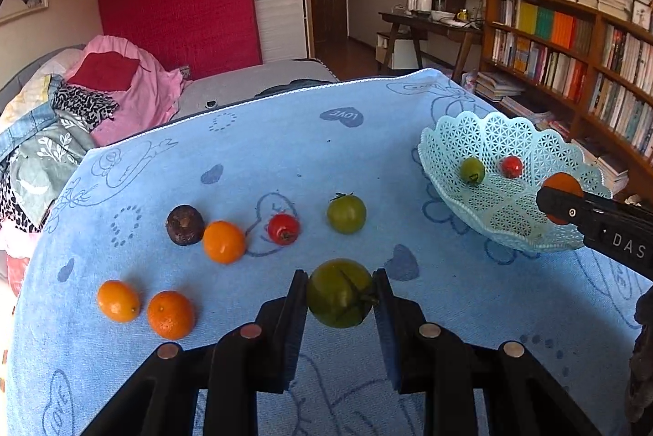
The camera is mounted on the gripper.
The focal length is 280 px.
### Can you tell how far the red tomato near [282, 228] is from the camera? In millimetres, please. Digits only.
237

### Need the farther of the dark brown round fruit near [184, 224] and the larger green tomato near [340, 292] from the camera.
dark brown round fruit

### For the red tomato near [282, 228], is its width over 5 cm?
no

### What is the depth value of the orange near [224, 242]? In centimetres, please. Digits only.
22.2

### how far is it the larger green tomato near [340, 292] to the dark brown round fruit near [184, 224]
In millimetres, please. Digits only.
206

